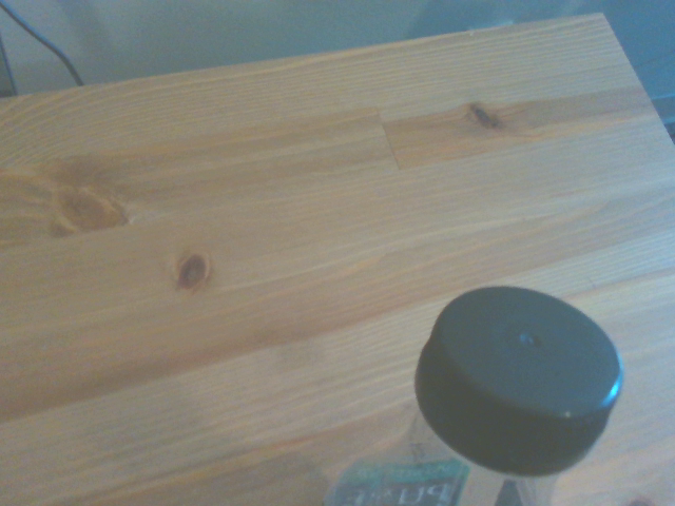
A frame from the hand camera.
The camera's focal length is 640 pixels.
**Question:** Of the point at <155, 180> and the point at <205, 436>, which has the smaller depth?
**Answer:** the point at <205, 436>

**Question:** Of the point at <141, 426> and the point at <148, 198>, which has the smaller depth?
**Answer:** the point at <141, 426>

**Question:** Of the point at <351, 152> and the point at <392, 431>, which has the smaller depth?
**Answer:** the point at <392, 431>

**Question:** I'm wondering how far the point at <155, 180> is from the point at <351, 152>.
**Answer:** 4.4 inches

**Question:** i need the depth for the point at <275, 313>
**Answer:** 12.7 inches

